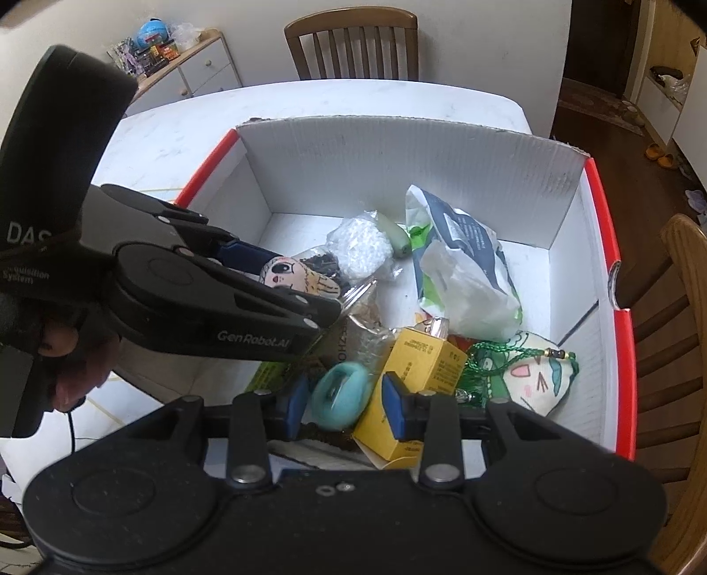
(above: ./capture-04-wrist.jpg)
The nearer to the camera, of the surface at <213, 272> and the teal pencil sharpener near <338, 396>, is the surface at <213, 272>.
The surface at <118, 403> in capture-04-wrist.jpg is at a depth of 25.0 cm.
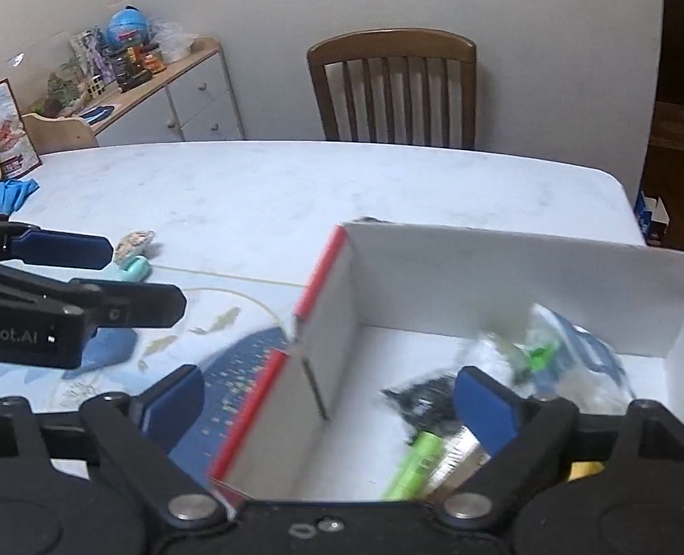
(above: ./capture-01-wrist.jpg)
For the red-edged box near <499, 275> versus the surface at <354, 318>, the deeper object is the surface at <354, 318>.
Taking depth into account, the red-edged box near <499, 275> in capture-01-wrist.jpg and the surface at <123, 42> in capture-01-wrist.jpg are 135.7 cm apart.
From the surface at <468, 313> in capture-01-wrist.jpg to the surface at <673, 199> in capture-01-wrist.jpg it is 190.2 cm.
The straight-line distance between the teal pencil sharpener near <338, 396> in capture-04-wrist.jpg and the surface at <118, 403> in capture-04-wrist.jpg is 23.6 cm.
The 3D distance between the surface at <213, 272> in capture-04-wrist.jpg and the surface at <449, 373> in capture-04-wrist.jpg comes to 12.8 cm.
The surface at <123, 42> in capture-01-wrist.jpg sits 118.0 cm from the camera.
